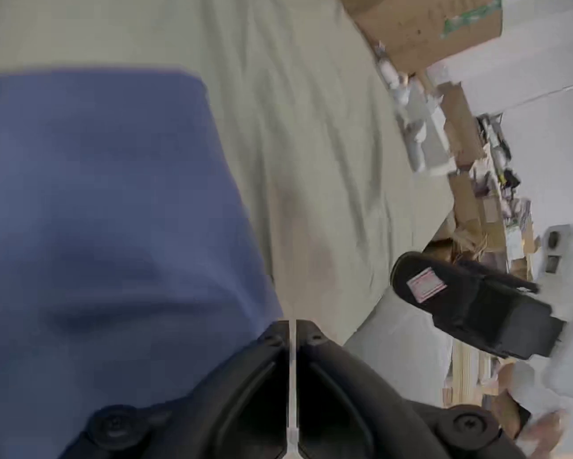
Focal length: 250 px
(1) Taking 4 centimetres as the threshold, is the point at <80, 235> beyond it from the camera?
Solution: Yep
